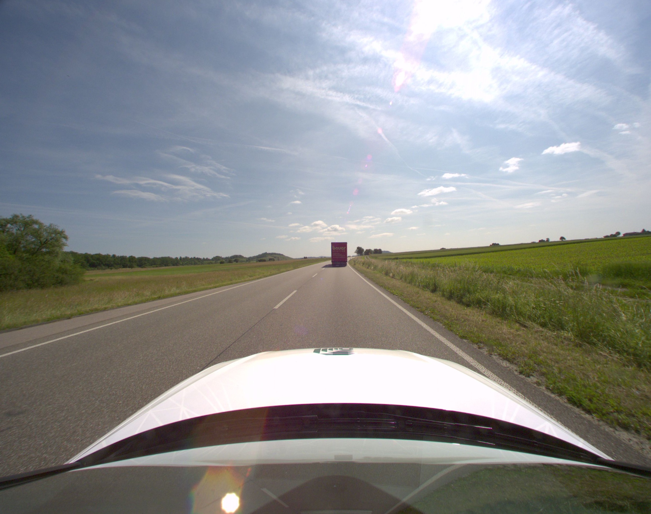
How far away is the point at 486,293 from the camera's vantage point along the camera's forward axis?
7.26m

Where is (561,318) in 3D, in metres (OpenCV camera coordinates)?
(4.66, 1.25, 4.91)

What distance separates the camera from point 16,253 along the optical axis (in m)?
47.0

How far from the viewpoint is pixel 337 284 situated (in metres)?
13.5

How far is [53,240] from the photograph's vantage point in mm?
46997

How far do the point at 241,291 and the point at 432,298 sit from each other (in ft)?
28.0

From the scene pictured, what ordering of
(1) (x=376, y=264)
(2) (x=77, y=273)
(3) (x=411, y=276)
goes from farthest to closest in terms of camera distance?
(2) (x=77, y=273) > (1) (x=376, y=264) > (3) (x=411, y=276)

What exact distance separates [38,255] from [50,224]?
6.35 meters

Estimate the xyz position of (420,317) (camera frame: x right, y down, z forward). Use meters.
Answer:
(2.25, 1.51, 6.03)

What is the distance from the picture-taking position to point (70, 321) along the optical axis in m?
6.86

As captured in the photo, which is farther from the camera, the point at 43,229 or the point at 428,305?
the point at 43,229

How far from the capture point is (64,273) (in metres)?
42.1

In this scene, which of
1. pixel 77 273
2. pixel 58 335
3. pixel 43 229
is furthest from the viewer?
pixel 43 229

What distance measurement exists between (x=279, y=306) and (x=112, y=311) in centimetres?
551

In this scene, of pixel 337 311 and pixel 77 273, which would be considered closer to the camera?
pixel 337 311

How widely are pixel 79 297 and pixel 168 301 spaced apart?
8.76 meters

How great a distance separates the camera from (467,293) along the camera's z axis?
7.96m

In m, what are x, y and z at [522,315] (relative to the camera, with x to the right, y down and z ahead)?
(4.53, 1.39, 5.75)

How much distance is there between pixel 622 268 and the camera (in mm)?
10116

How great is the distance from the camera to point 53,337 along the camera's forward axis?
5141mm

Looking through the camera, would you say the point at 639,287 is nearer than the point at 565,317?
No

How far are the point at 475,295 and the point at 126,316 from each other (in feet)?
34.1

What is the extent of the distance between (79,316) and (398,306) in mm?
9739
